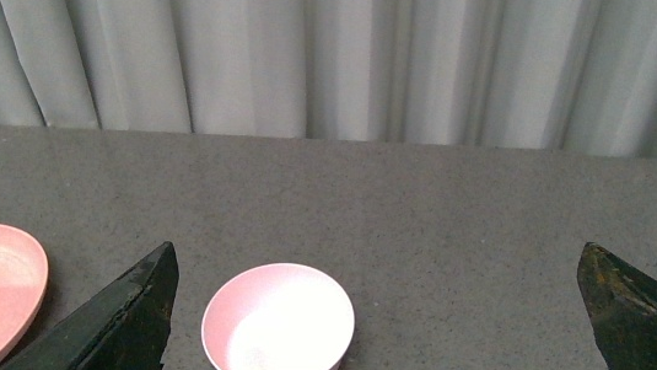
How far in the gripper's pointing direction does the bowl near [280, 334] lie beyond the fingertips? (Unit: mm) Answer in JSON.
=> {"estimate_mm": 211}
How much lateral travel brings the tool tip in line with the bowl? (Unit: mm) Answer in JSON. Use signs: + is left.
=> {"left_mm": 51}
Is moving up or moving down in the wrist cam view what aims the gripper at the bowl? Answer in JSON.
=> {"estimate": "down"}
